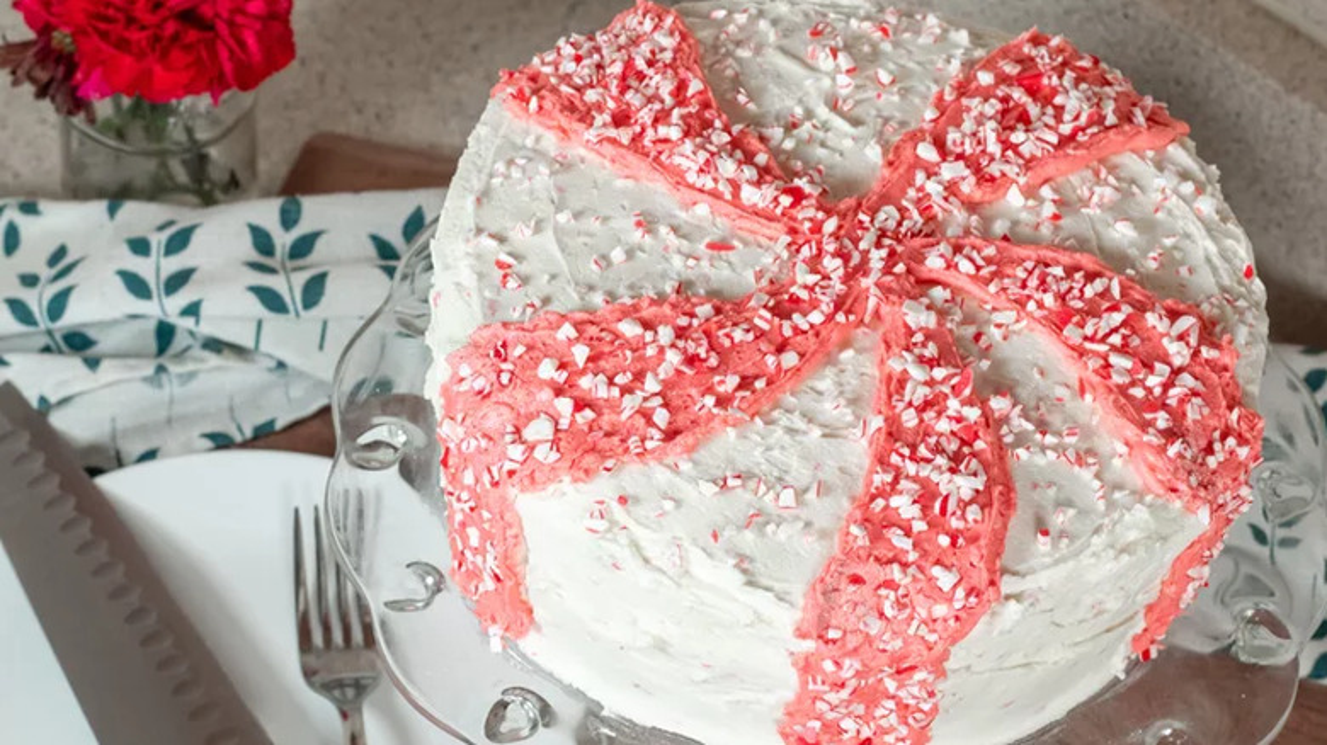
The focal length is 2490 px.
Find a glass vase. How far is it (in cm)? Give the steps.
Pixel: (162, 150)
Opposite edges: (62, 155), (256, 145)
Apparent size = sqrt((256 - 62)^2 + (155 - 145)^2) = 194 px
Physical size ≈ 6.7 cm
Distance = focal length * physical size / apparent size = 2490 * 6.7 / 194 = 86.0 cm
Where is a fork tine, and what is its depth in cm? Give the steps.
Pixel: (347, 582)
Opposite edges: (347, 497), (354, 647)
Apparent size = sqrt((354 - 347)^2 + (647 - 497)^2) = 150 px
Physical size ≈ 4.4 cm
Distance = focal length * physical size / apparent size = 2490 * 4.4 / 150 = 73.0 cm
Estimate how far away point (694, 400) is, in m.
0.623
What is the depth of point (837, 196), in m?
0.671
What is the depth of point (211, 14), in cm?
77.4
